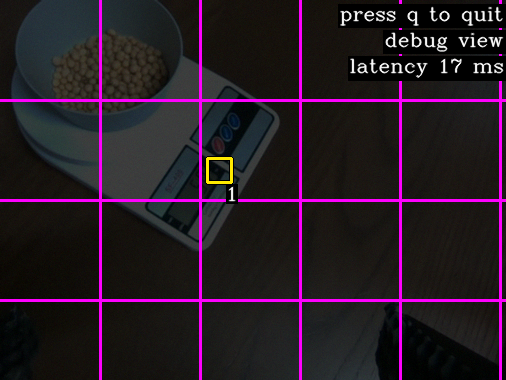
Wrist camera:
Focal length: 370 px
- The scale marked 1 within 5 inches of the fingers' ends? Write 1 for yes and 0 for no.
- 0
